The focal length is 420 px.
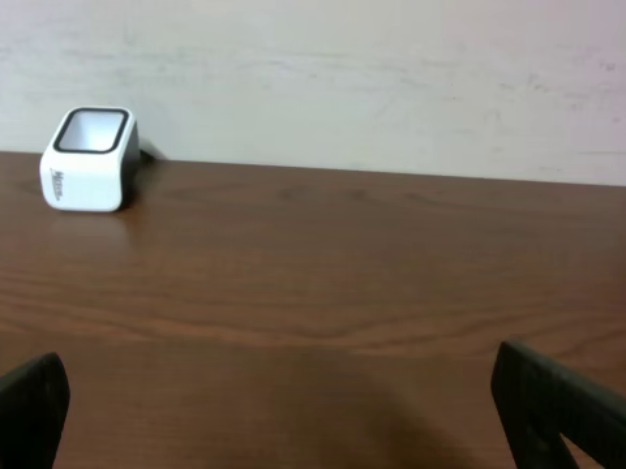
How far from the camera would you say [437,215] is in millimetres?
524

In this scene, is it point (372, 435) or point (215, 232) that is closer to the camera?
point (372, 435)

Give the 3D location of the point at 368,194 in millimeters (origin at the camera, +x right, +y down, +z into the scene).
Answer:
(70, -51, 557)

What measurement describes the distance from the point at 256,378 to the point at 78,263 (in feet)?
0.692

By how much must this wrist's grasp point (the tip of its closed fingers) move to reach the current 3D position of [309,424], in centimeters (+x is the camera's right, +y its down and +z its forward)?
(0.7, 8.5, 17.2)

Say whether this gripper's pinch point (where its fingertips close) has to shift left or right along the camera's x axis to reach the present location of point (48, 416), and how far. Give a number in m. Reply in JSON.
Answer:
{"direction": "left", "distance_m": 0.045}

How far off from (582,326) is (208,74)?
0.490 metres

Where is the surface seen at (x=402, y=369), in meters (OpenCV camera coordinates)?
(0.064, 0.097, 0.313)

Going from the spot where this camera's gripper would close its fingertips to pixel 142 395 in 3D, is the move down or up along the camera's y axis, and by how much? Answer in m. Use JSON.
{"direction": "down", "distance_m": 0.071}

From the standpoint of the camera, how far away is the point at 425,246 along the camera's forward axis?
0.460 m

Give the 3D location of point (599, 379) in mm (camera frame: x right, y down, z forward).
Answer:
(206, 105, 325)

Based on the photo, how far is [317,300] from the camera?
0.368m

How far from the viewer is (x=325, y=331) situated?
1.104 feet

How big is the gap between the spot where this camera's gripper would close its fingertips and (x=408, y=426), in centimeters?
21.1

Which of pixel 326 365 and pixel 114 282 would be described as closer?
pixel 326 365

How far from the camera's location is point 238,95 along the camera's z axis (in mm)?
558

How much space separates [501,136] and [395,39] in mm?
203

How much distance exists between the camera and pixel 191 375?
28.5 cm

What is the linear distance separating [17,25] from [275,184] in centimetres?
38.4

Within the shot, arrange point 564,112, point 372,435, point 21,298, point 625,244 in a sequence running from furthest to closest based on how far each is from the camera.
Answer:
point 564,112
point 625,244
point 21,298
point 372,435

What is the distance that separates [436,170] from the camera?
0.630 metres

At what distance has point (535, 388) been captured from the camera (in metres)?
0.086

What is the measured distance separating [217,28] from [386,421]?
475mm

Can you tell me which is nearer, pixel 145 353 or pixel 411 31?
pixel 145 353

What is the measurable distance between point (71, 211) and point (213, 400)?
0.305 metres

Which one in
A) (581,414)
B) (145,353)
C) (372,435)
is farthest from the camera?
(145,353)

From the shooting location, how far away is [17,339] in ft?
0.958
